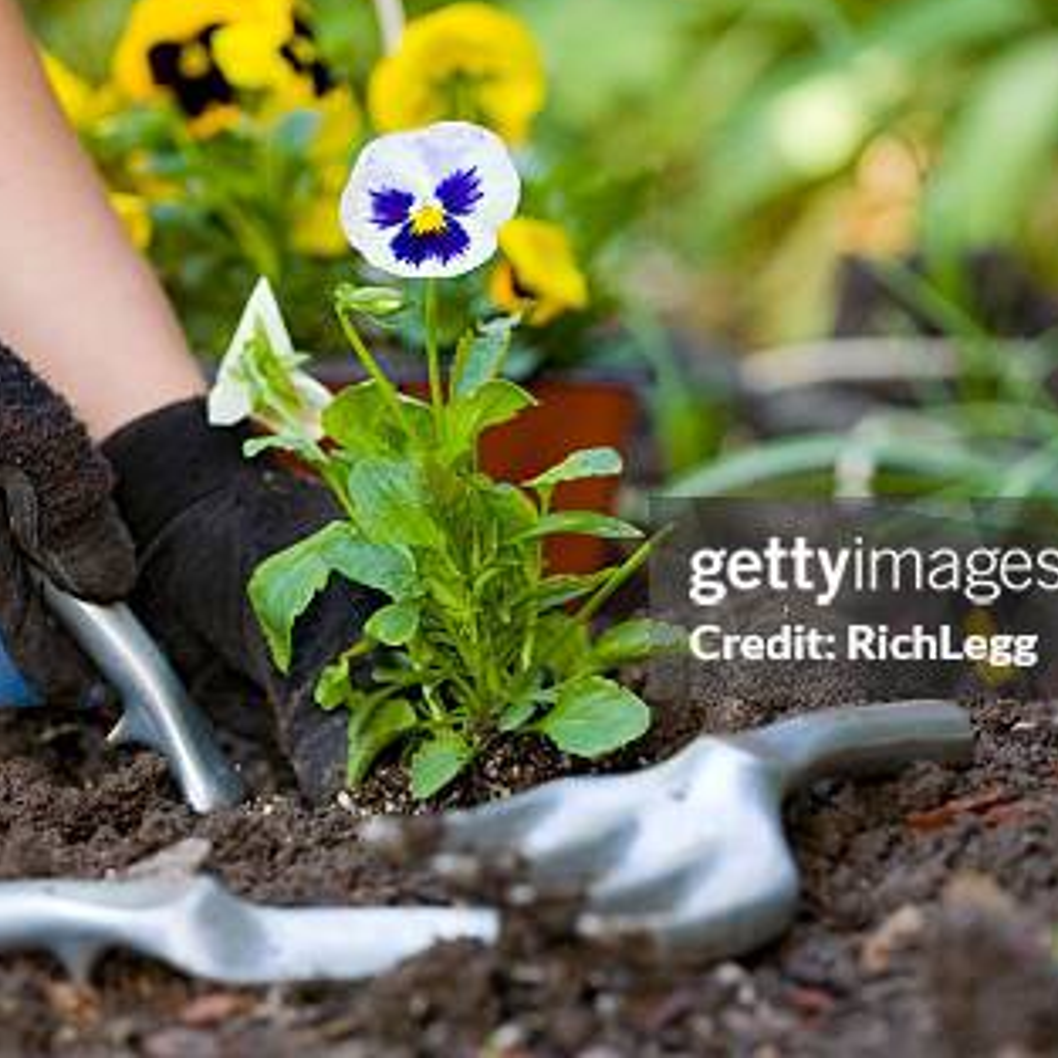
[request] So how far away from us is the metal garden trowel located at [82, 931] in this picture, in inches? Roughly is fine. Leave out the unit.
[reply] 41
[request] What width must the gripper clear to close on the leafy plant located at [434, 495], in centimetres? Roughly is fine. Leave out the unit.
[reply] 12
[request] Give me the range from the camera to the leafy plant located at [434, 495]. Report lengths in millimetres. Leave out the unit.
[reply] 1147
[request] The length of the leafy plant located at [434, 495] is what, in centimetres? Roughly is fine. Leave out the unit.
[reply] 20
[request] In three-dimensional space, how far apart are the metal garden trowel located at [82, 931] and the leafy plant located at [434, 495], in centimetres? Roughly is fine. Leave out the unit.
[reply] 19
